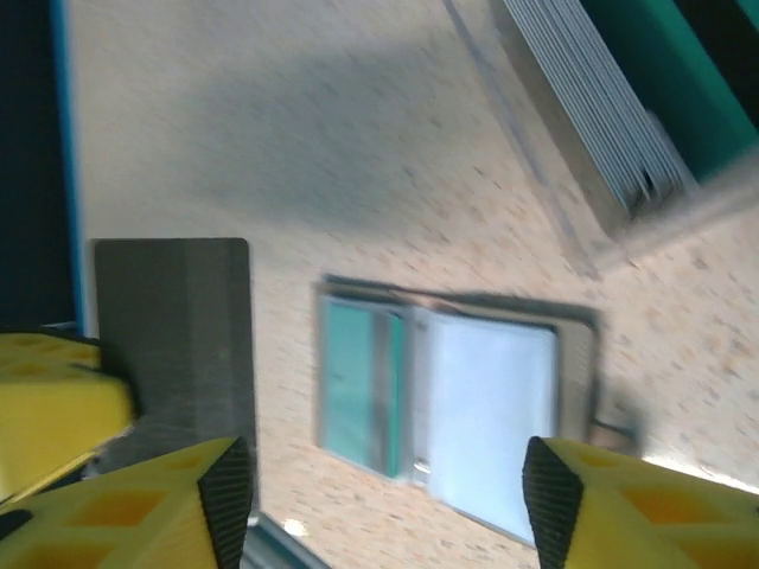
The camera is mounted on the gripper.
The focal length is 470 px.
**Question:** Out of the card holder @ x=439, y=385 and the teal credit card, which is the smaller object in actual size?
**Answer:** teal credit card

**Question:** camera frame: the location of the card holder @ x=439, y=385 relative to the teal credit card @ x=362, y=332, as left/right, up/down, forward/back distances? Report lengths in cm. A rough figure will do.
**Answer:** right 4 / down 2 / back 2

